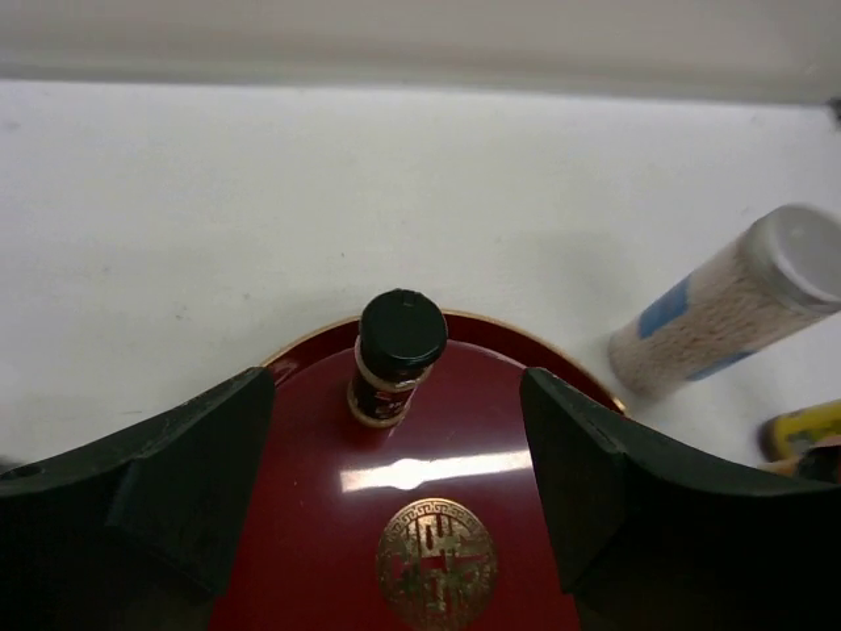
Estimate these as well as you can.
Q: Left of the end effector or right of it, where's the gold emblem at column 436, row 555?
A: right
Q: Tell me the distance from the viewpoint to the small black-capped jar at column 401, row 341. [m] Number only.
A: 0.231
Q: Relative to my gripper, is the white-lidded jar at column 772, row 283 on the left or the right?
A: right
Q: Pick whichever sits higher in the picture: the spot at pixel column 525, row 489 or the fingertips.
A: the fingertips
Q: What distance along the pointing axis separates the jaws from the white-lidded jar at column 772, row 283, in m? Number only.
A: 0.091
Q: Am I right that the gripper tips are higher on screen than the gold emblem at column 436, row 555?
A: yes
